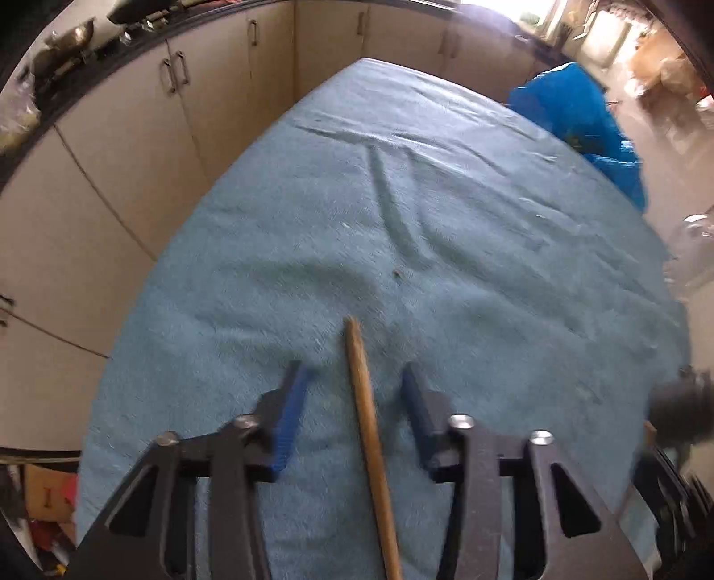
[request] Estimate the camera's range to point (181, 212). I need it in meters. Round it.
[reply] roughly 0.86 meters
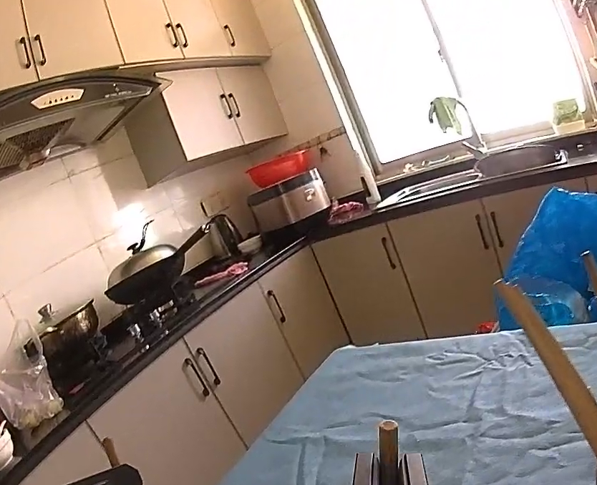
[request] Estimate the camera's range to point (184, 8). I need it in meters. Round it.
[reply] roughly 1.80 meters
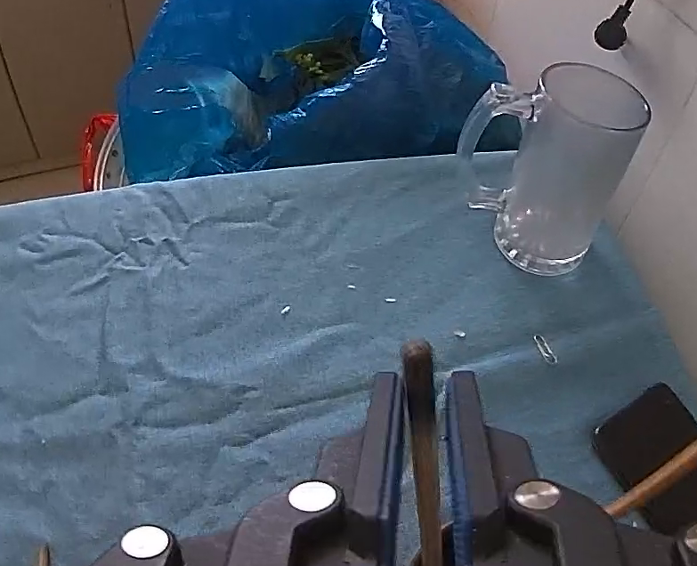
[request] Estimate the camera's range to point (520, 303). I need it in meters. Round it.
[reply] roughly 0.40 meters
